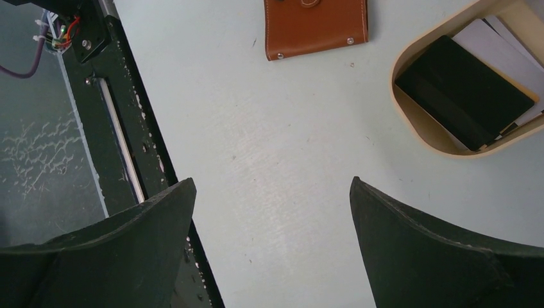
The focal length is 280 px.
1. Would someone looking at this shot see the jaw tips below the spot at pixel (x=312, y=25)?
Yes.
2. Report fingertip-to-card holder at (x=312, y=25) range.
196 mm, roughly.
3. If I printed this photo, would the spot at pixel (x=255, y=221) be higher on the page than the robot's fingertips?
No.
